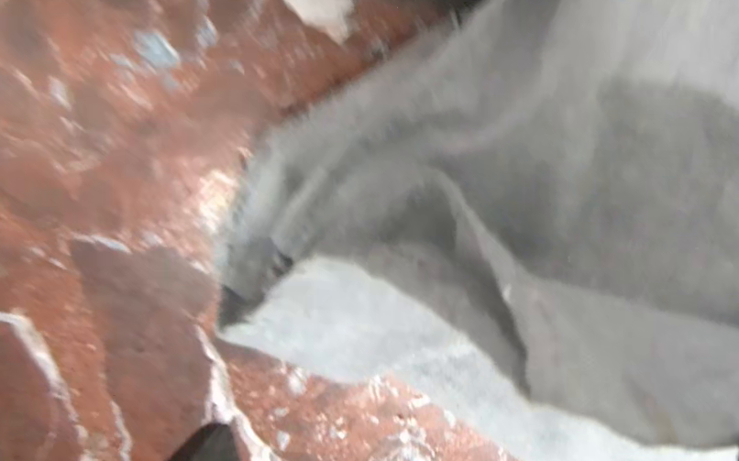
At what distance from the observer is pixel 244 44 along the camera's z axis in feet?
0.511

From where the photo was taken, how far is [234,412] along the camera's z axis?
7.69 inches

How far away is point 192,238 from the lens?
17.7cm

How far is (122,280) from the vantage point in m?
0.184

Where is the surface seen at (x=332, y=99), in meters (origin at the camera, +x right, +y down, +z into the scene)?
(-0.008, -0.031, 0.156)

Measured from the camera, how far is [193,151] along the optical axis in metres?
0.168

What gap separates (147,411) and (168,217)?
5.5 cm

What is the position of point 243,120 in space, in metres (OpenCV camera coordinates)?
(-0.030, -0.027, 0.163)

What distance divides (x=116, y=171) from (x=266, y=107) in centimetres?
4.2

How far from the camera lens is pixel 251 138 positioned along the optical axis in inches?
6.48

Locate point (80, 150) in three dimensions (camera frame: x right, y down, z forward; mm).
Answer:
(-71, -21, 172)

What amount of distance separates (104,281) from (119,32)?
0.206ft

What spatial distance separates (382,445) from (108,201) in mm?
98

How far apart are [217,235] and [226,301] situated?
1.6 centimetres

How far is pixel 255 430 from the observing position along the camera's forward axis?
197 millimetres

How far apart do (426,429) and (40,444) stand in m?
0.108

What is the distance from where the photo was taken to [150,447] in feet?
0.666

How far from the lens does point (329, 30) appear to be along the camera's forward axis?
15.1 cm
